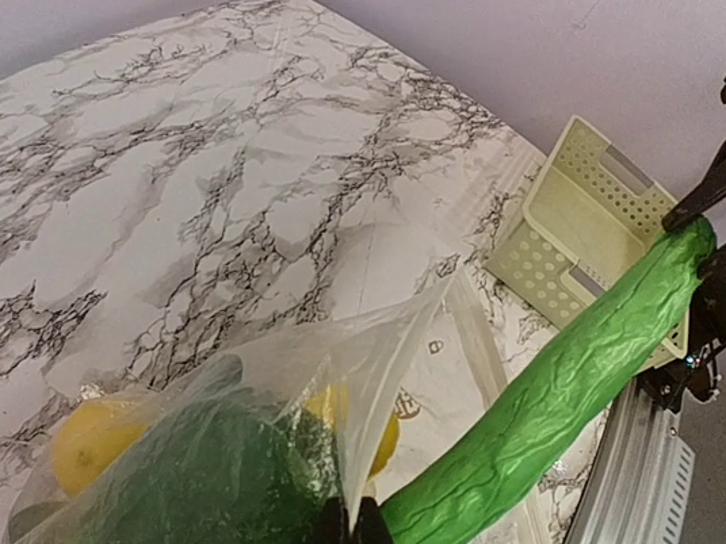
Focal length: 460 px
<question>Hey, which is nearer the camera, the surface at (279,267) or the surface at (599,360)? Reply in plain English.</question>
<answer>Between the surface at (599,360) and the surface at (279,267), the nearer to the camera turns out to be the surface at (599,360).</answer>
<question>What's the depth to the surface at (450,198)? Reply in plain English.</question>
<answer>The camera depth at the surface at (450,198) is 47.1 centimeters.</answer>
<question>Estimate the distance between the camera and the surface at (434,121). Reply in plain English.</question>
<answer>By my estimate, the surface at (434,121) is 55.2 centimeters from the camera.</answer>
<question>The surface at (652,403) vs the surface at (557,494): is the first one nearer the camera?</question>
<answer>No</answer>
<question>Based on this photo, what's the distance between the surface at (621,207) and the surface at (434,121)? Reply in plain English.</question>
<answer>The straight-line distance between the surface at (621,207) and the surface at (434,121) is 28.7 centimeters.</answer>
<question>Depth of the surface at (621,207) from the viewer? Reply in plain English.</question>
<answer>From the lens, the surface at (621,207) is about 56.4 centimeters away.</answer>
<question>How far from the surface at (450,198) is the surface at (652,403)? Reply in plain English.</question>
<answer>distance from the surface at (652,403) to the surface at (450,198) is roughly 31.2 centimeters</answer>
